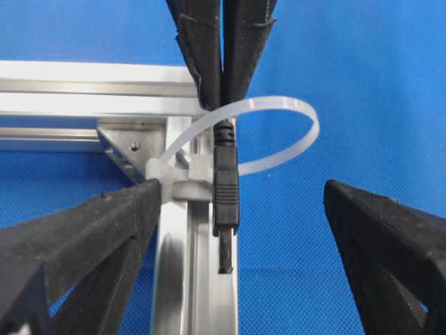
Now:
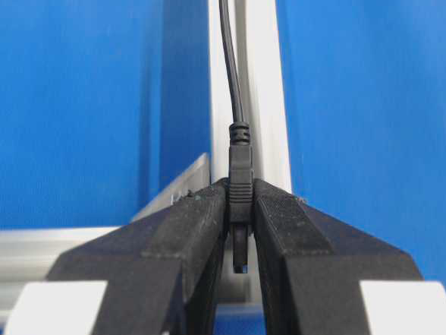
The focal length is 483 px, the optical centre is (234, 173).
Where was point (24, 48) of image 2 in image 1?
out of view
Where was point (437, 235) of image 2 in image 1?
out of view
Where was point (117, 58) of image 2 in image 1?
out of view
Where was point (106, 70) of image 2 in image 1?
out of view
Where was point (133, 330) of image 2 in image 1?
out of view
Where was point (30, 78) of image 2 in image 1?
out of view
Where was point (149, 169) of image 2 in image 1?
out of view
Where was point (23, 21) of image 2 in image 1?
out of view
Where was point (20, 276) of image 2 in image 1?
out of view
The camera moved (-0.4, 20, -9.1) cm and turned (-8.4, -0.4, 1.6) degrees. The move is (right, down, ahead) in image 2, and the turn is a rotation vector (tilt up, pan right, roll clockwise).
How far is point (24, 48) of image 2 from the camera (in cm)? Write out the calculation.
Match in image 1: out of view, so can't triangulate
Estimated depth ≈ 23.6 cm
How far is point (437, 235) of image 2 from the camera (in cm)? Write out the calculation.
Match in image 1: out of view, so can't triangulate
Estimated depth ≈ 20.9 cm
